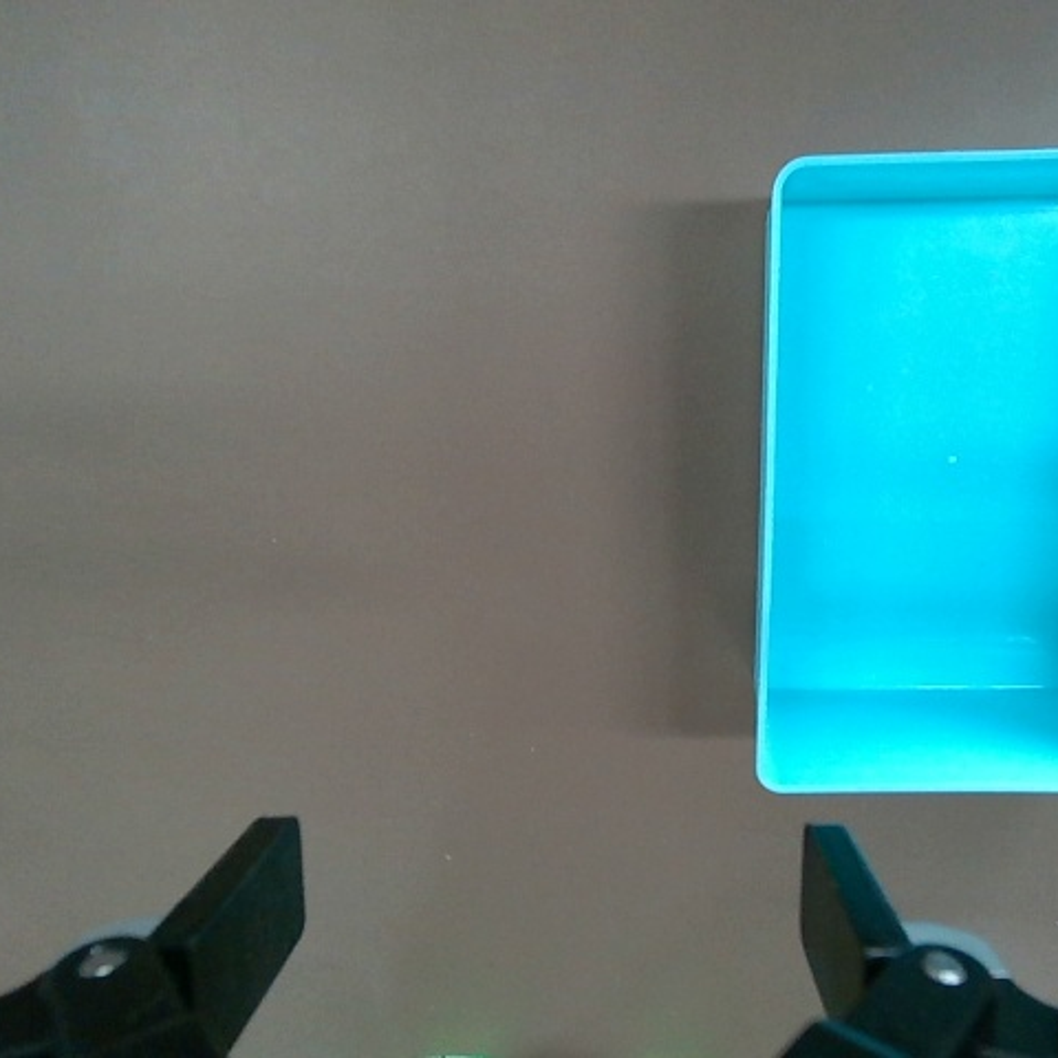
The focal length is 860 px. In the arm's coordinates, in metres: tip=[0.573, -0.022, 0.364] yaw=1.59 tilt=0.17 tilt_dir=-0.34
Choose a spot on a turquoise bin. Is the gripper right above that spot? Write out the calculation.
Turquoise bin: pixel (1034, 351)
Spot straight below the gripper: (627, 467)
Offset right in the picture ≈ 0.232 m
Offset up in the picture ≈ 0.068 m
Picture right, in the arm's axes = (cos(yaw), sin(yaw)) = (cos(1.59), sin(1.59)) = (-0.019, 1.000)
Picture up, in the arm's axes = (-sin(yaw), cos(yaw)) = (-1.000, -0.019)
Move = offset right × picture right + offset up × picture up = 0.232 × (-0.019, 1.000) + 0.068 × (-1.000, -0.019) = (-0.072, 0.231) m
Goal = tip + move = (0.573, -0.022) + (-0.072, 0.231) = (0.501, 0.209) m
Length of the move = √((-0.072)² + 0.231²) = 0.242 m
Lined up (within 0.02 m)? 0.242 ≥ 0.02, so no
